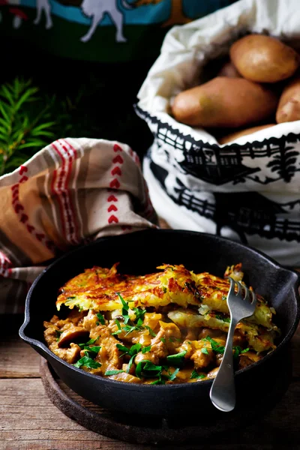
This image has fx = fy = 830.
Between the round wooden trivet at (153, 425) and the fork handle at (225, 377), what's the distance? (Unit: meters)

0.082 meters

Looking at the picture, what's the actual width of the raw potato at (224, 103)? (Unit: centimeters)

5.1 centimeters

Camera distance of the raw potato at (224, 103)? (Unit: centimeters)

83.4 centimeters

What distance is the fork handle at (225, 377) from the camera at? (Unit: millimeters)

598 millimeters

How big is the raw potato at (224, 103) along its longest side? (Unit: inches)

4.2 inches

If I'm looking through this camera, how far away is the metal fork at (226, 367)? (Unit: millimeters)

604 millimeters

